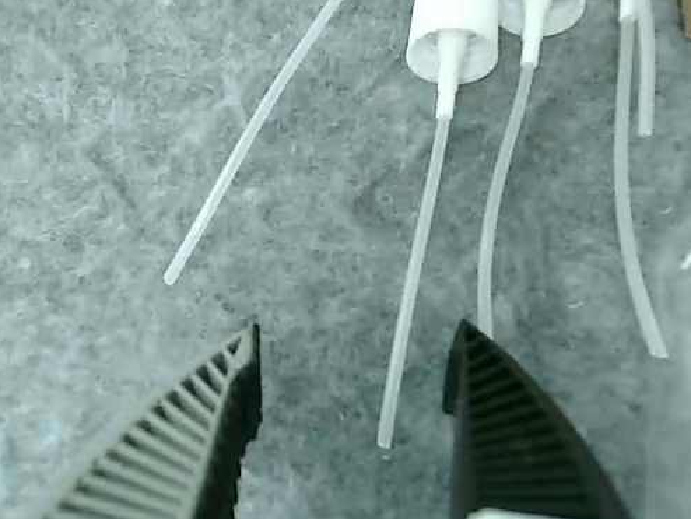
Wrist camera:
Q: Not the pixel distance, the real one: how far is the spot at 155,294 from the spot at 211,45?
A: 7.5 cm
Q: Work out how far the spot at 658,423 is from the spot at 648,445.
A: 0.6 cm
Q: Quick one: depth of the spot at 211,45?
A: 18.5 cm
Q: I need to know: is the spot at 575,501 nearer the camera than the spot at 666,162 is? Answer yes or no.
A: yes
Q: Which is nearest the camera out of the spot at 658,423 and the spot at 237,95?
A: the spot at 658,423
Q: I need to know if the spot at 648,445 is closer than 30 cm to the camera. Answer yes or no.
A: yes
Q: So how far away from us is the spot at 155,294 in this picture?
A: 16.7 cm
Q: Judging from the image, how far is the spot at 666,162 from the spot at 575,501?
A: 11.5 cm
